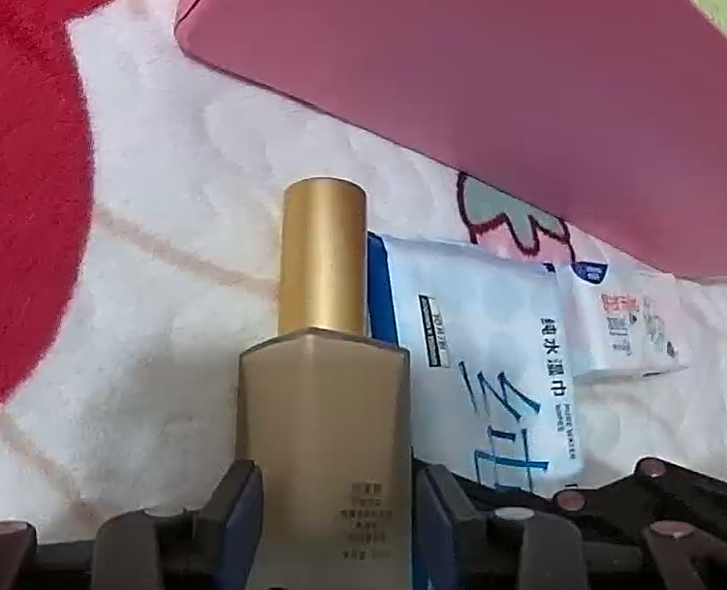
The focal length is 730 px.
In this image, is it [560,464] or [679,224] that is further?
[679,224]

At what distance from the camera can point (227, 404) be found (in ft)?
0.573

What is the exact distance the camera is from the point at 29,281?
0.493ft

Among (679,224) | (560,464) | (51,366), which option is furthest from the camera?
(679,224)

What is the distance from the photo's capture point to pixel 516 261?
0.249m

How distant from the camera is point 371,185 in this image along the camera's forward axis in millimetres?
226

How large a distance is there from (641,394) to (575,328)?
2.45 inches

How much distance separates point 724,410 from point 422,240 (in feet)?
0.673

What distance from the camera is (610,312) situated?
0.845 ft

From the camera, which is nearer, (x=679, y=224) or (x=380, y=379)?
(x=380, y=379)

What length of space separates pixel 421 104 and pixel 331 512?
0.122 m

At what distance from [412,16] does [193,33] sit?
59 mm

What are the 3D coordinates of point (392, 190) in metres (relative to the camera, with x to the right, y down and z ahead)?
(0.009, -0.033, 0.231)

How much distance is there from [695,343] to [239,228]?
23.8cm

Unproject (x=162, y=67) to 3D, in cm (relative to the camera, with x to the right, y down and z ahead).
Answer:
(-5.4, -6.3, 18.9)

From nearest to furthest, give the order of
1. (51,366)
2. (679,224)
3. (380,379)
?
1. (51,366)
2. (380,379)
3. (679,224)

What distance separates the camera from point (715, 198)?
0.249 meters

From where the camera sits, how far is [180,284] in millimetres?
175

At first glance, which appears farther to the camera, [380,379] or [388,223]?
[388,223]

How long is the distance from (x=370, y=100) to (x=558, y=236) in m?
0.105

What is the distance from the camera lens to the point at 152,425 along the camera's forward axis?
16.0 cm

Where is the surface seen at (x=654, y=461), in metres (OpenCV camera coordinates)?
(0.079, 0.044, 0.184)

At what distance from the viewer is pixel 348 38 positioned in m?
0.184
